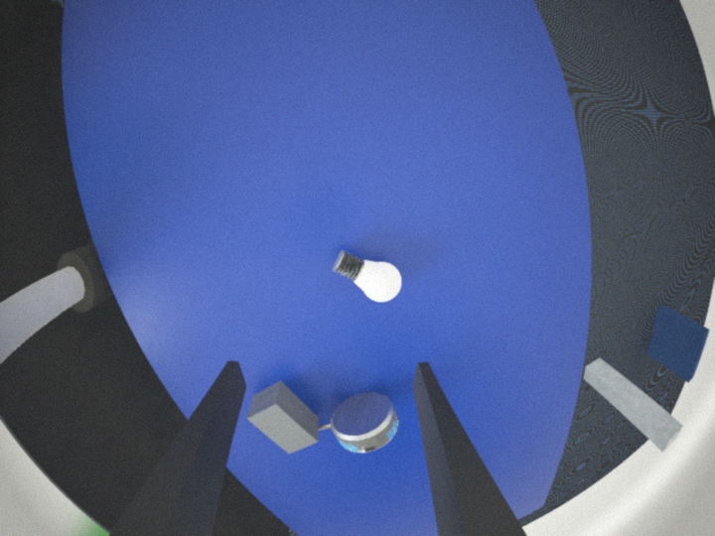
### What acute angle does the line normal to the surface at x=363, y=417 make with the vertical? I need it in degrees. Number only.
90

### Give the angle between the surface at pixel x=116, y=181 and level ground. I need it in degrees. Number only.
0

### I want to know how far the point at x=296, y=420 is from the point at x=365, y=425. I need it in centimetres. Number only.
8.9

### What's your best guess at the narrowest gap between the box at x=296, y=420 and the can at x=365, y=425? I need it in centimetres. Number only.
2.6

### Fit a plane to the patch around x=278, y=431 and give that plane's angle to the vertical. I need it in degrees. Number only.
90

